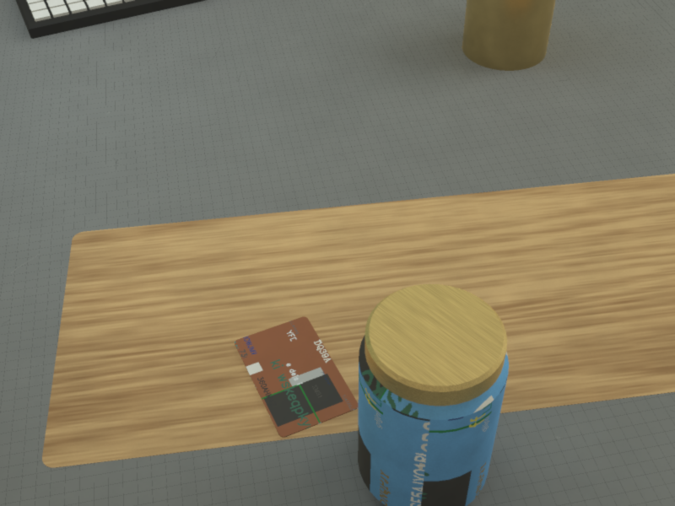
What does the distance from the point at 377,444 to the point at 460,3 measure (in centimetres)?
61.4

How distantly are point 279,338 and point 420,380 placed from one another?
19.2cm

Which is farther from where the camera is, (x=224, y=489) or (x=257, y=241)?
(x=257, y=241)

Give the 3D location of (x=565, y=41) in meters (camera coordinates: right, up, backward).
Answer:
(0.232, 0.215, -0.854)

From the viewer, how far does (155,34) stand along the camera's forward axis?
34.40 inches

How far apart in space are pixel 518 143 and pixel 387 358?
1.246 feet

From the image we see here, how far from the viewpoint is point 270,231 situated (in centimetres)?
65.1

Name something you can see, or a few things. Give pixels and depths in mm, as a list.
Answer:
- card [295,376]: 547 mm

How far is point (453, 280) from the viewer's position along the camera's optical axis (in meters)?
0.610

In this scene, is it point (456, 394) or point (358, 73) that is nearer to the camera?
point (456, 394)

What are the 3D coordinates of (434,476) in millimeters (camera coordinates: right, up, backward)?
(51, -117, -438)

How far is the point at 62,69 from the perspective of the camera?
0.827m

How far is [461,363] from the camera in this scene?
0.403 meters

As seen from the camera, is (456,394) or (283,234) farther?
(283,234)

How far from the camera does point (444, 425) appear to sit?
0.406m

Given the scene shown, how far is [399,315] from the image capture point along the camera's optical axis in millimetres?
425

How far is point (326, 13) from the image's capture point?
0.903 m

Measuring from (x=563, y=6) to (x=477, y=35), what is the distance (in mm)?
160
